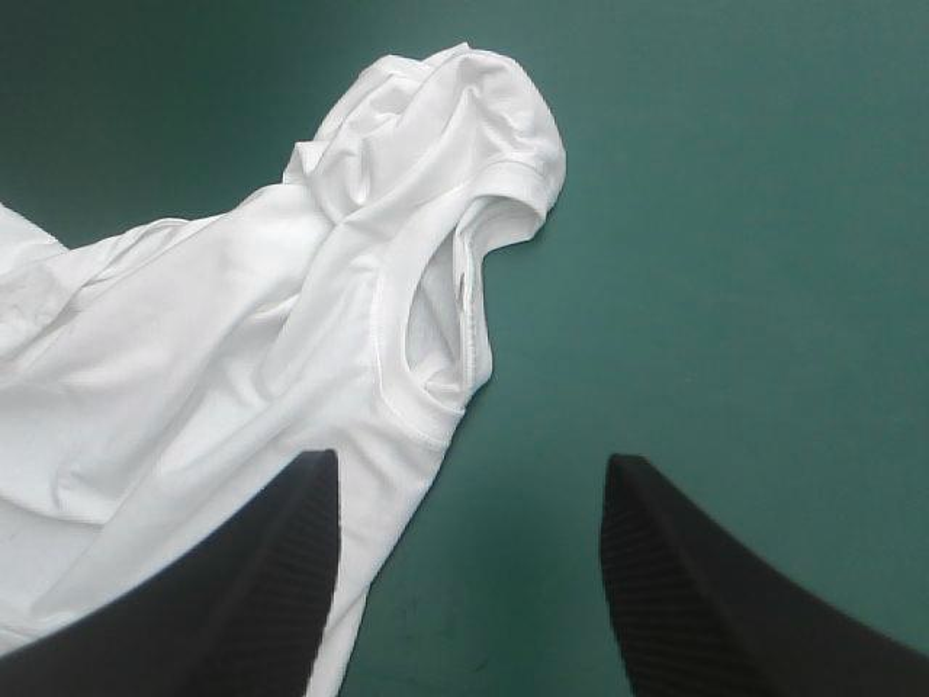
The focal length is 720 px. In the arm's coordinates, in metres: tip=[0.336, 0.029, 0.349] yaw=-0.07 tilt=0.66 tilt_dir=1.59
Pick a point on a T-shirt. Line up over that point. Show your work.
T-shirt: at (182, 355)
Where the gripper would land: (496, 522)
Gap right in the image ≈ -0.178 m
Gap up in the image ≈ 0.087 m
Image right, in the arm's axes = (cos(yaw), sin(yaw)) = (cos(-0.07), sin(-0.07)) = (0.998, -0.070)
Image up, in the arm's axes = (-sin(yaw), cos(yaw)) = (0.070, 0.998)
Move = gap right · image right + gap up · image up = -0.178 · (0.998, -0.070) + 0.087 · (0.070, 0.998) = (-0.172, 0.099) m
New position = tip + move = (0.336, 0.029) + (-0.172, 0.099) = (0.164, 0.128) m
Length of the move = √((-0.172)² + 0.099²) = 0.198 m
Already lined up (within 0.02 m)? 0.198 ≥ 0.02, so no
